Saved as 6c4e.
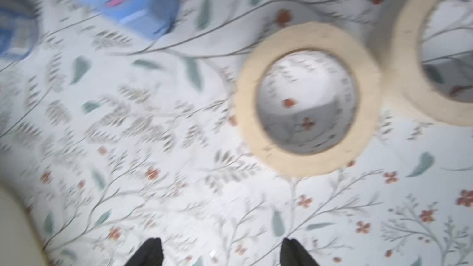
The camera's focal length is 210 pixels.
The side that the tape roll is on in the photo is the right.
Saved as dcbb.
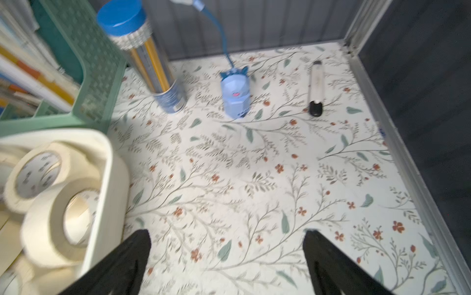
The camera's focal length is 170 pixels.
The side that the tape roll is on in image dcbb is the left.
